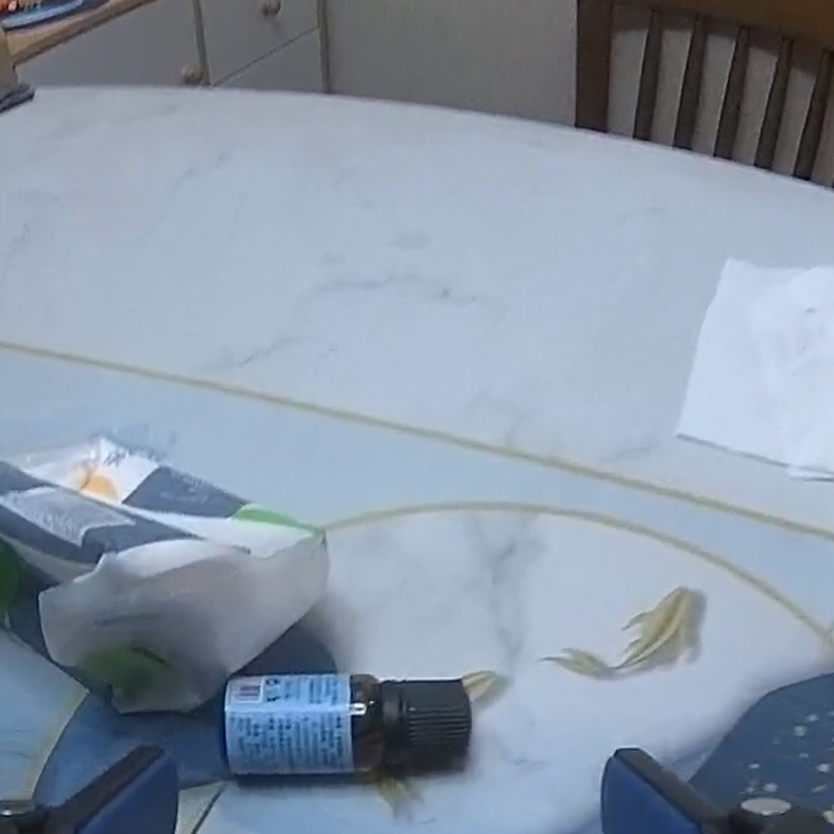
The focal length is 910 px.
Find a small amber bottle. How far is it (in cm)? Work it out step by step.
Location: (328, 723)
Opposite edges: (223, 724), (471, 724)
Apparent size = 471 − 223 = 248 px
Physical size ≈ 6.1 cm
Distance = focal length × physical size ÷ apparent size = 910 × 6.1 ÷ 248 = 22.4 cm
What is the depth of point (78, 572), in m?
0.192
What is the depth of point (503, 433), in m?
0.321
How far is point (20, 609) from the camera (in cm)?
25.5
